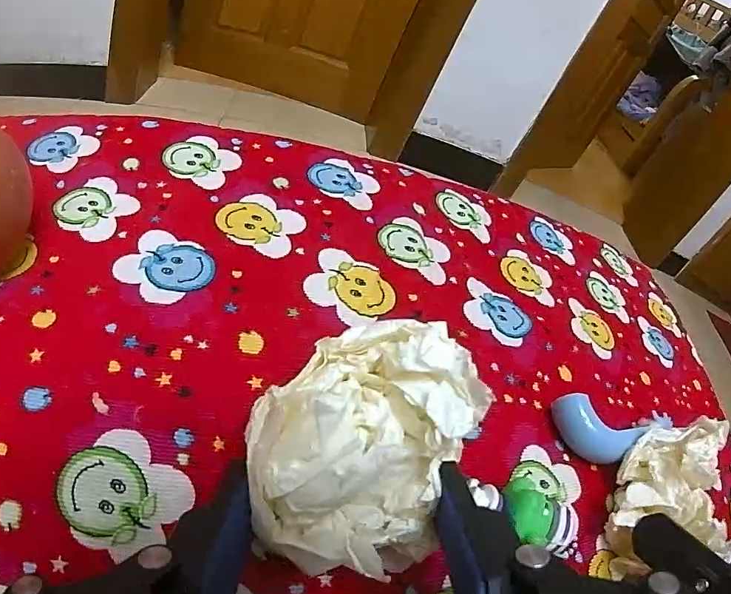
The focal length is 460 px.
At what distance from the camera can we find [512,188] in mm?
1561

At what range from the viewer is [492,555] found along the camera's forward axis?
0.076 metres

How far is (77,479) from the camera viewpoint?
0.098 m

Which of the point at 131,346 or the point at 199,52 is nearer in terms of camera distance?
the point at 131,346

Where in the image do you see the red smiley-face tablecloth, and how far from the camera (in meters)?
(75, 339), 0.125 meters

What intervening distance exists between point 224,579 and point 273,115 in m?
1.497

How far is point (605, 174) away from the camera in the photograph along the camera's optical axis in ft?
7.949

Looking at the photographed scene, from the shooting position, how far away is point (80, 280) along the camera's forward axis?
0.140 meters

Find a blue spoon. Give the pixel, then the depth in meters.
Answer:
(593, 431), 0.160 meters

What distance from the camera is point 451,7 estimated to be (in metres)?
1.073

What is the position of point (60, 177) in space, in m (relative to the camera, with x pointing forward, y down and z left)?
(0.169, -0.059, 0.137)

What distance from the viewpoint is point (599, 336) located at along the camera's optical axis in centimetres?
23.3

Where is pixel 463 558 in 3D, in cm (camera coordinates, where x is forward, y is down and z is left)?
(7.8, 5.1, -2.0)

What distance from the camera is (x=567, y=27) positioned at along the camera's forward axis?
108.3 cm

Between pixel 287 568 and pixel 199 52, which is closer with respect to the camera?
pixel 287 568

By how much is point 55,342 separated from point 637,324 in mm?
314

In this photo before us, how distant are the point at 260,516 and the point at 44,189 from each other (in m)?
0.169

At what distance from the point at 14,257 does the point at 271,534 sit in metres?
0.139

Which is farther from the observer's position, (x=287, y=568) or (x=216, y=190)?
(x=216, y=190)
